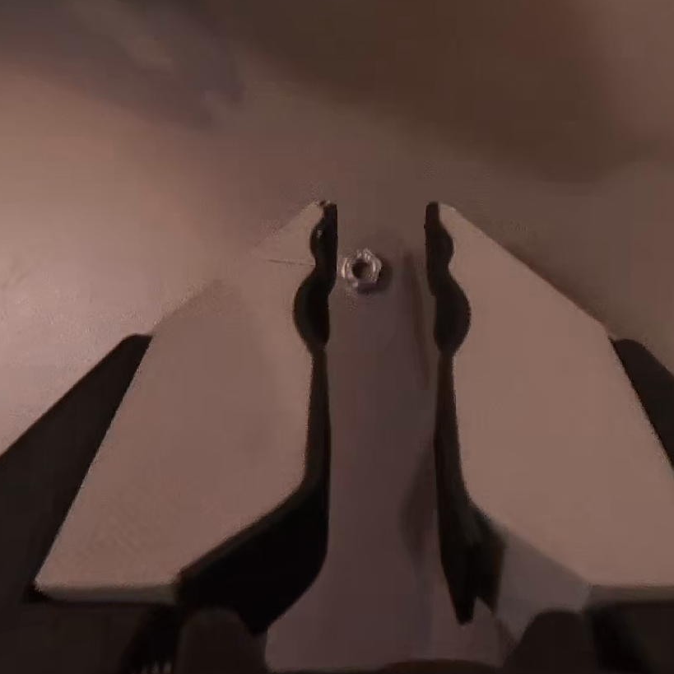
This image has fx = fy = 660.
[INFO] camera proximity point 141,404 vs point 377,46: point 141,404
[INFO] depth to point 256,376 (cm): 9.0
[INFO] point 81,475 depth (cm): 7.9
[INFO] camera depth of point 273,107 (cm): 18.6
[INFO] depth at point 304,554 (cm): 7.6
